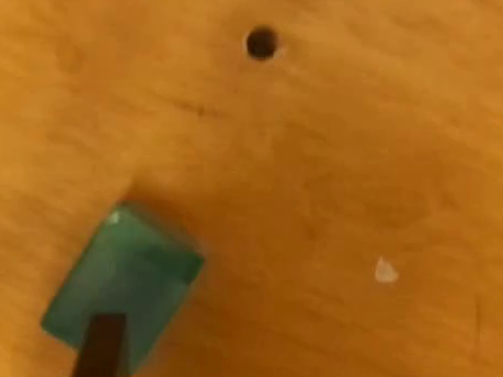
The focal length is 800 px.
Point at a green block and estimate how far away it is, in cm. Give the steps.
Pixel: (127, 267)
Edge pixels: (77, 261), (171, 320)
Apparent size = √((171 - 77)² + (320 - 261)²) = 111 px
Actual size ≈ 2.9 cm
Distance = focal length · actual size / apparent size = 800 · 2.9 / 111 = 20.9 cm
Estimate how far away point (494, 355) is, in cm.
24.3
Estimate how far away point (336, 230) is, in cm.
23.9
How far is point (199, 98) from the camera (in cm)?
23.5
